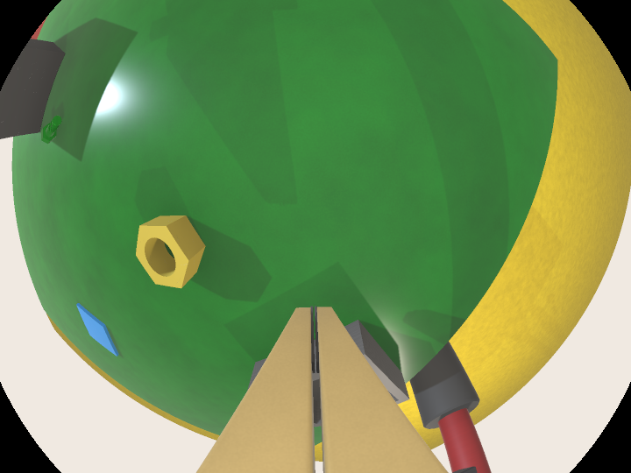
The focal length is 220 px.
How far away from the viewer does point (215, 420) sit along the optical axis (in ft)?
0.755

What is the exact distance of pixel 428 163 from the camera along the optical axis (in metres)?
0.100

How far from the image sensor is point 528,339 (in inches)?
49.02

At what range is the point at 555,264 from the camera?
3.090 feet

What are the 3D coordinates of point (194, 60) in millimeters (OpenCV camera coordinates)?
(-68, -100, 80)

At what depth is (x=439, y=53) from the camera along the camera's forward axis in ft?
0.248

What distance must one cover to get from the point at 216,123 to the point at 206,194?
4.0 centimetres

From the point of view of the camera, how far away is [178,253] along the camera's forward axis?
0.099 meters

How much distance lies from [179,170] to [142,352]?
230mm

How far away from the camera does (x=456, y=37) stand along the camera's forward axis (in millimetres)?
69

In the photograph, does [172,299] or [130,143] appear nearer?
[130,143]

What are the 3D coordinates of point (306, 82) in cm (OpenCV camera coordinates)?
(-0.5, -7.6, 8.8)

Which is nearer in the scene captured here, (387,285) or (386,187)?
(386,187)

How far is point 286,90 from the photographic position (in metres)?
0.089

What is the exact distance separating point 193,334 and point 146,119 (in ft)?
0.544

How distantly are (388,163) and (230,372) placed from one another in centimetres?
21.4

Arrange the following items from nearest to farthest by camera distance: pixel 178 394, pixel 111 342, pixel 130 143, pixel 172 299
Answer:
pixel 130 143 → pixel 172 299 → pixel 111 342 → pixel 178 394
